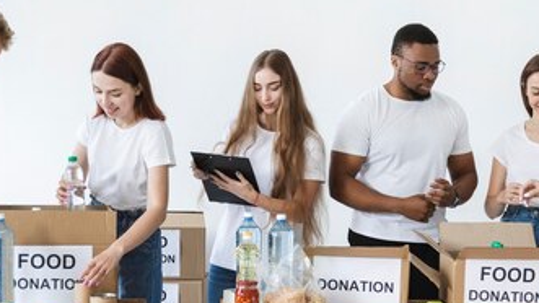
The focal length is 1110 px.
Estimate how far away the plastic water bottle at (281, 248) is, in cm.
345.7
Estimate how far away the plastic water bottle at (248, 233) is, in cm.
349.1
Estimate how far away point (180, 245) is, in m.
4.504
